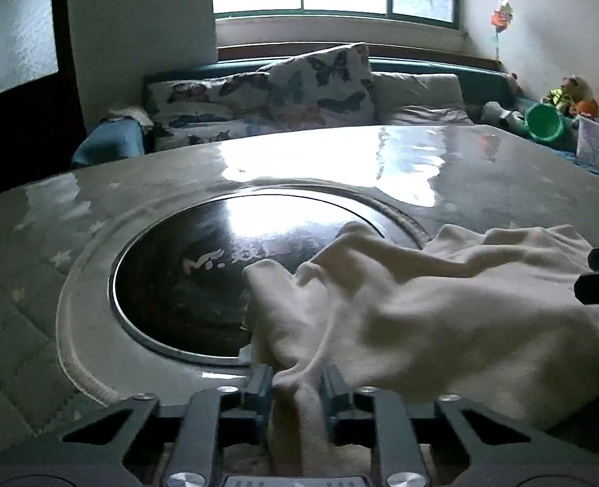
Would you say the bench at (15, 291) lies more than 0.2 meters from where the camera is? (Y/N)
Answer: Y
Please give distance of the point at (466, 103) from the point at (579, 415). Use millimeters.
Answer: 2406 millimeters
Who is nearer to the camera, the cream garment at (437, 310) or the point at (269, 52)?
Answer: the cream garment at (437, 310)
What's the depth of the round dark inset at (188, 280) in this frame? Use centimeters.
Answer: 28.0 centimeters
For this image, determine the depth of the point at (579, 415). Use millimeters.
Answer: 151 millimeters
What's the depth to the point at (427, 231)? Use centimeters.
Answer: 32.7 centimeters
